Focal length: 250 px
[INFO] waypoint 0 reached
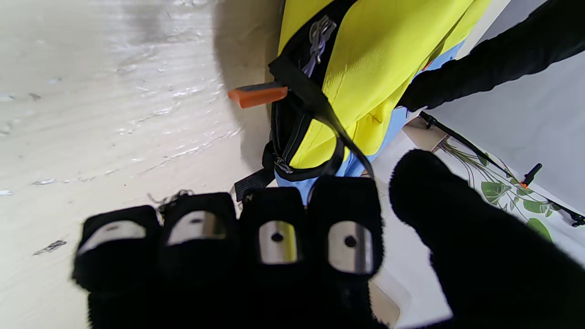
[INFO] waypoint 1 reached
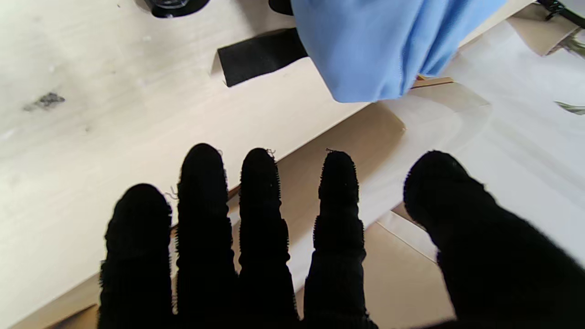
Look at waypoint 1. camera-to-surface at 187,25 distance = 137 millimetres.
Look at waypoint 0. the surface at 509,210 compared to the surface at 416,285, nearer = The surface at 416,285.
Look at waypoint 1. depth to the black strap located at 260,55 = 180 millimetres.
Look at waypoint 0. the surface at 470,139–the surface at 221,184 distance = 1067 millimetres.
